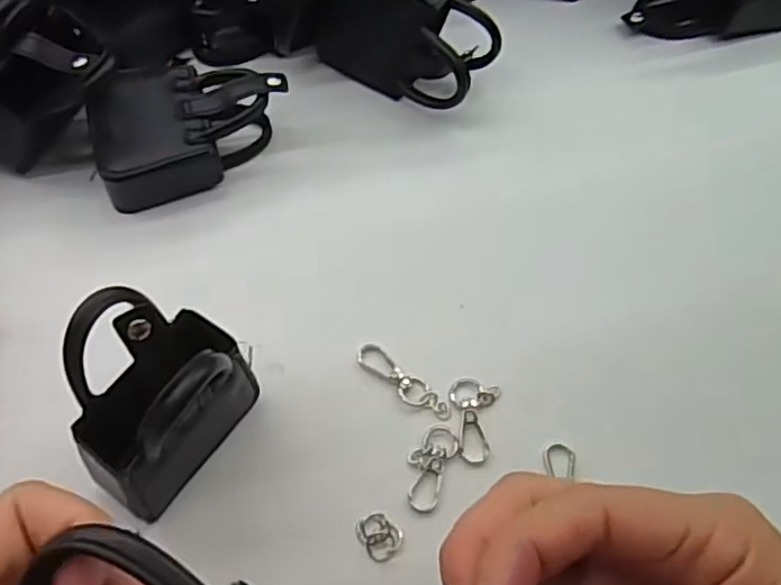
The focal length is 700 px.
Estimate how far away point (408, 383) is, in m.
0.332
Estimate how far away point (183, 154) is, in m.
0.371
